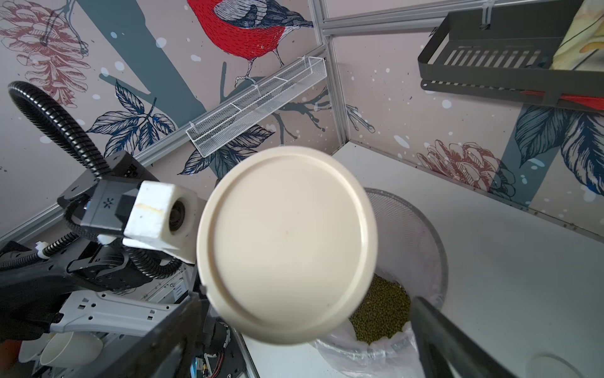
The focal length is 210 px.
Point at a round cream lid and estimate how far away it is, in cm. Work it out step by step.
Position in the image: (288, 232)
Edge pixels: (197, 245), (377, 245)
Apparent span = 377 - 197 = 180 px
Real span ≈ 8.0 cm
Distance = focal length × real span / apparent span = 210 × 8.0 / 180 = 9.3 cm
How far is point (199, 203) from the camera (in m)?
0.168
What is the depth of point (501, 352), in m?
0.384
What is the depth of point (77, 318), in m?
0.339
